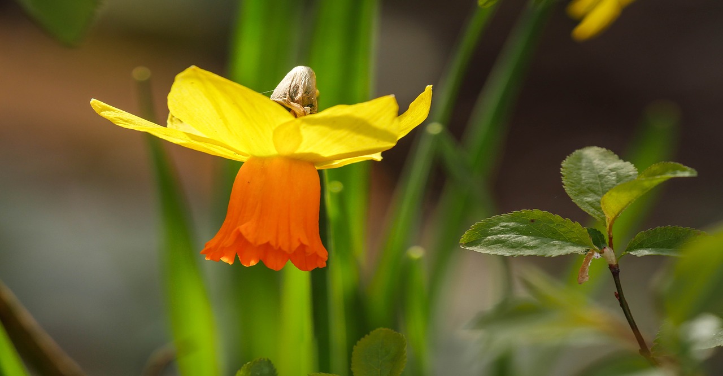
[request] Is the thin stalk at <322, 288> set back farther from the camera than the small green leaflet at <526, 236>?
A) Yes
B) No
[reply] A
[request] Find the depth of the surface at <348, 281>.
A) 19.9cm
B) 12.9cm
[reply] A
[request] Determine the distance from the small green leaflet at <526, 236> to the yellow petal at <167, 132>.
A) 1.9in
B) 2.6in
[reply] B
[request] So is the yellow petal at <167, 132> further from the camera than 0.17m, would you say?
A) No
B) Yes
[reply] A
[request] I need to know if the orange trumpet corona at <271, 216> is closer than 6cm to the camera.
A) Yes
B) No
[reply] B
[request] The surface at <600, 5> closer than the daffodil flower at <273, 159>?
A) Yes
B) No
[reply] B
